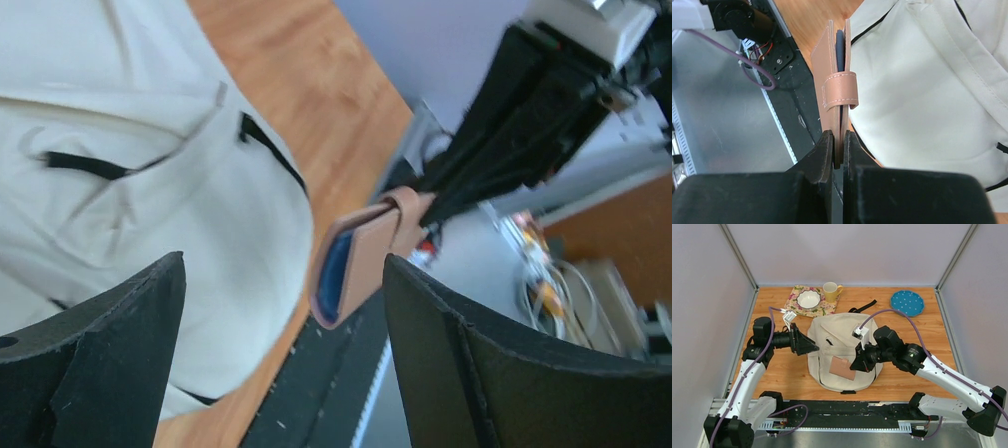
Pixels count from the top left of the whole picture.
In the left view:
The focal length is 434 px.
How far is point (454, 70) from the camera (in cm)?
80.4
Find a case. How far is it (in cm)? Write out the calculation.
Pixel: (362, 263)
Edges: (311, 307), (414, 192)
Size in the image = sqrt((414 - 311)^2 + (307 - 192)^2) = 154 px
Real size: about 9.4 cm
Distance from the camera = focal length * real size / size in the image = 434 * 9.4 / 154 = 26.5 cm
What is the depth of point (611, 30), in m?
0.209
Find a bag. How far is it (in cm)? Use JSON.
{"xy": [5, 99], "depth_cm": 25.1}
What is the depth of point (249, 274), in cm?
37.4
